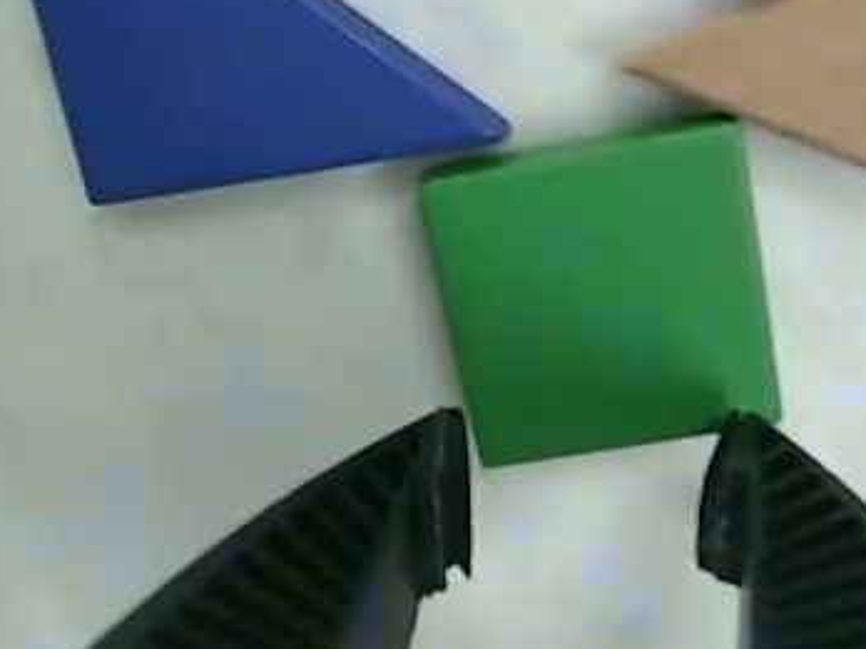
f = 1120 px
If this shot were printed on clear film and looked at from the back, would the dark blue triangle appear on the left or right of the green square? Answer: Right
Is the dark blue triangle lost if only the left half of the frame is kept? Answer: No
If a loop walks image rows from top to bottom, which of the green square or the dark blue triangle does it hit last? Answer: The green square
